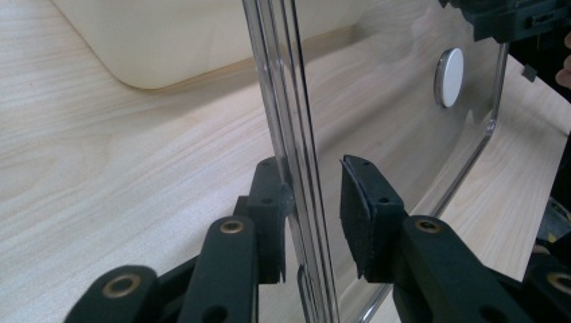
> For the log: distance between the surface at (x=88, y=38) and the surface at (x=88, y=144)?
about 0.077 meters
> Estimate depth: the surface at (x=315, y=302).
about 0.096 meters
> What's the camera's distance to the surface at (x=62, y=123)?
about 0.167 meters
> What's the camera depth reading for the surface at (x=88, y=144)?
about 0.166 meters
